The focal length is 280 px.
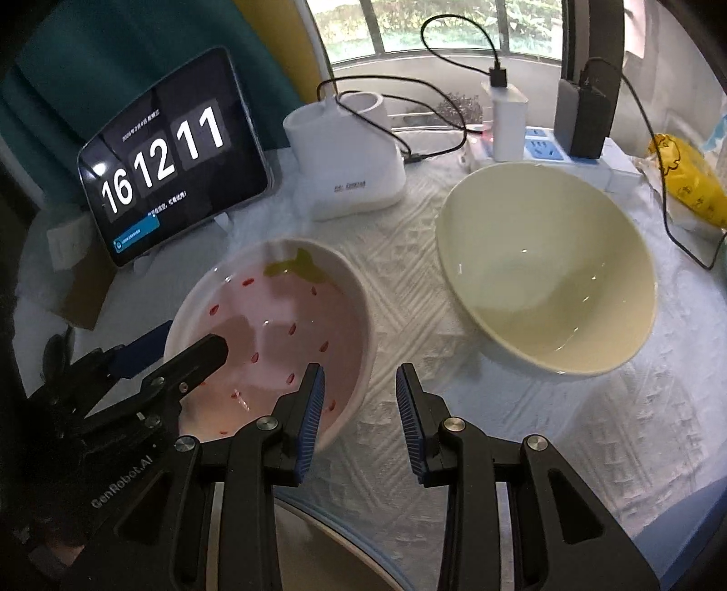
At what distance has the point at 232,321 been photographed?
163 mm

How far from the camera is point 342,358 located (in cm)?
14.8

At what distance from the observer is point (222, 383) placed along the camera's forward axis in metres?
0.15

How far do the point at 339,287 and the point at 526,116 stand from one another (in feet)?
0.61

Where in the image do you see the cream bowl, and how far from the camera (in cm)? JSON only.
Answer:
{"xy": [545, 272], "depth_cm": 15.9}

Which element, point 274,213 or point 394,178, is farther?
point 274,213

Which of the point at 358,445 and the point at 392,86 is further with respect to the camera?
the point at 392,86

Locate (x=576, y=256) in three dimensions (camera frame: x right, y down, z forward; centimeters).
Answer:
(13.6, -2.5, 13.6)

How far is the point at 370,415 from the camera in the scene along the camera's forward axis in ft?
0.48

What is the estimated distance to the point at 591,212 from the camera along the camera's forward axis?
11.4 cm

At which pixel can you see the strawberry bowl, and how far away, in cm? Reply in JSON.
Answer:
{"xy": [282, 328], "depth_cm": 17.6}

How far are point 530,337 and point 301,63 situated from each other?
0.30m

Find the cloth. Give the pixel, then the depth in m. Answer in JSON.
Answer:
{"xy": [567, 431], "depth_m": 0.111}

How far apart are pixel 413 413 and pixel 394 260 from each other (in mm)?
125

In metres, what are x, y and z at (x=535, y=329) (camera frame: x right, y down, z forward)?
(0.106, 0.020, 0.144)

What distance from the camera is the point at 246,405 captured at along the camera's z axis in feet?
0.48

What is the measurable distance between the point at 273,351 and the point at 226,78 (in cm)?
25.5

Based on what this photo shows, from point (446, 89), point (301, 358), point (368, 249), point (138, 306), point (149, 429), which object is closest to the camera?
point (149, 429)

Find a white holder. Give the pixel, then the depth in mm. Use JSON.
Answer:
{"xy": [350, 159], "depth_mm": 217}

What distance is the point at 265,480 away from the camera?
56 mm

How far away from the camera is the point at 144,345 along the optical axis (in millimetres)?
132
